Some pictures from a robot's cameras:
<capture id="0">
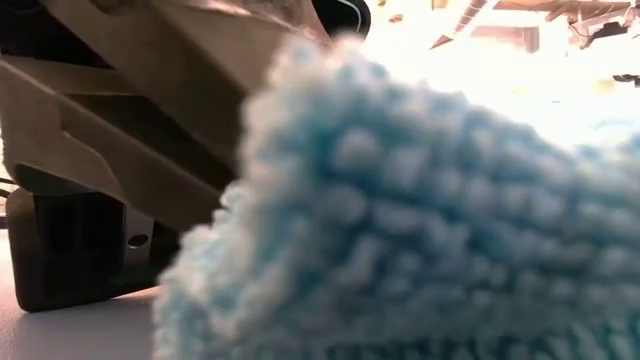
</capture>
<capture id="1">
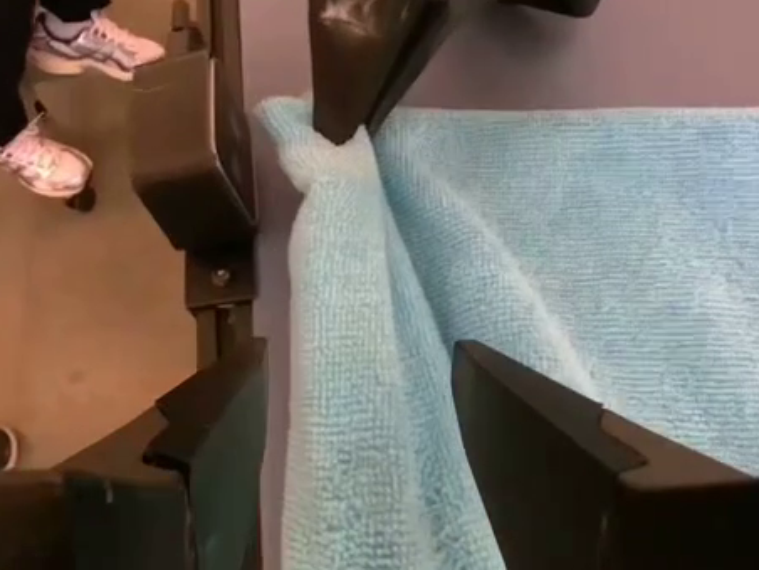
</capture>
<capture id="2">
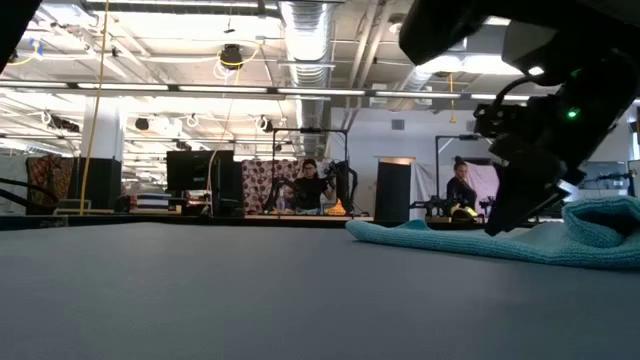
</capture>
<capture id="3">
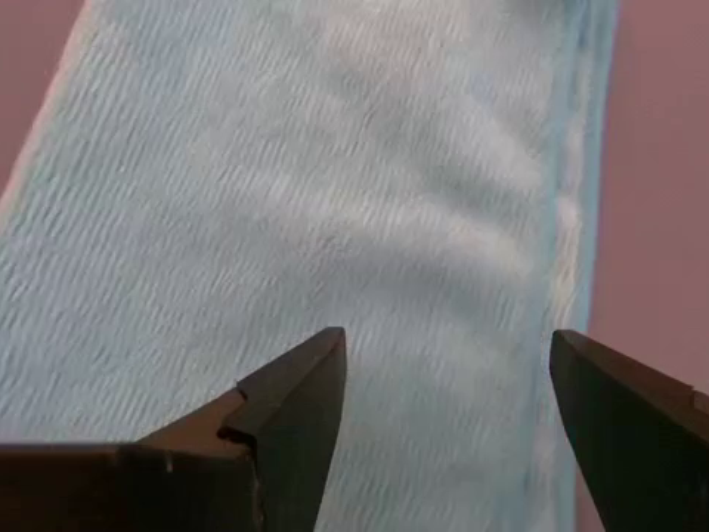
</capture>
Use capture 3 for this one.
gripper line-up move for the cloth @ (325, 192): 1.3 inches to the left, then 1.0 inches up
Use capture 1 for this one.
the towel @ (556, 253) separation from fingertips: 4.2 inches
